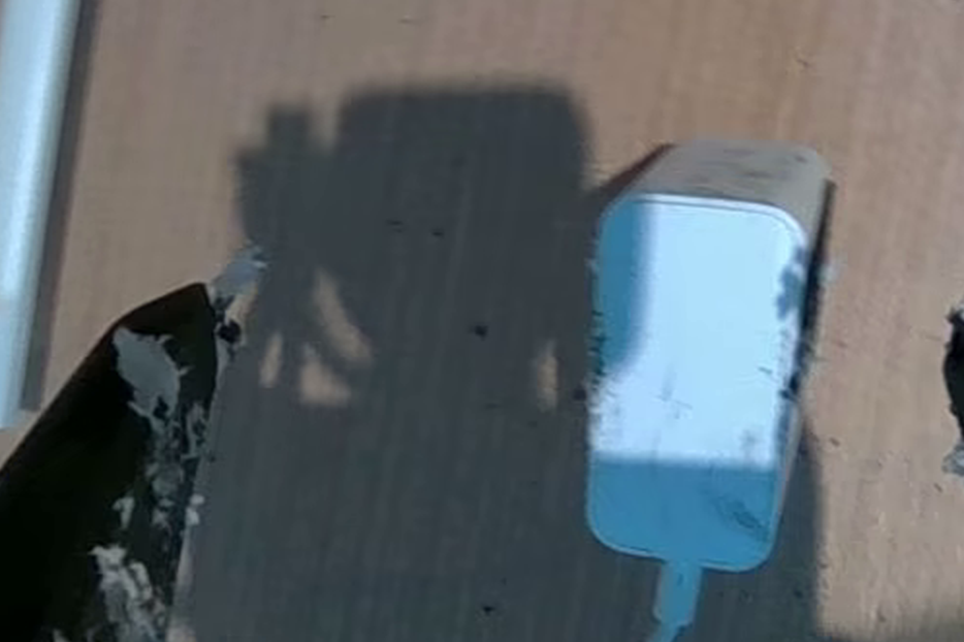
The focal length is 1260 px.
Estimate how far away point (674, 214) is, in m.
0.161
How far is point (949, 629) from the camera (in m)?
0.229
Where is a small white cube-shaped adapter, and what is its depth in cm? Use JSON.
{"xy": [712, 229], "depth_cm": 16.0}
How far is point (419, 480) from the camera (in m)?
0.256
